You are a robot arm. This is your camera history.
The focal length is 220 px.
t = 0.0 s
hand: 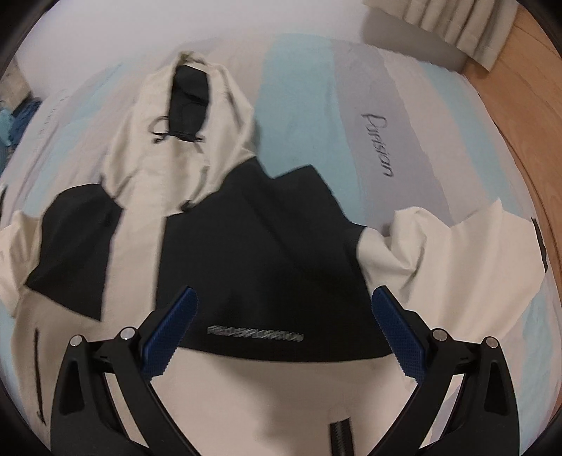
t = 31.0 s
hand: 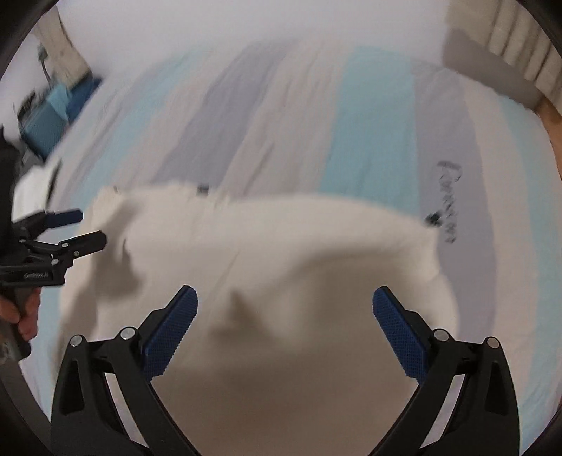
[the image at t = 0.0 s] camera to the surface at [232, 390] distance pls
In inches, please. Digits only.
5.4
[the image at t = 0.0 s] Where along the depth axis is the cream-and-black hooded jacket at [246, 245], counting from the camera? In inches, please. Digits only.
7.3
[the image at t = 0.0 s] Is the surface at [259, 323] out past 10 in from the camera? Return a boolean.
false
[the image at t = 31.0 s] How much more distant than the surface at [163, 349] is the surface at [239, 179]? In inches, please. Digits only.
9.3
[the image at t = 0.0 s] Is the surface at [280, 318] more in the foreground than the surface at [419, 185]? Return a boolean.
true
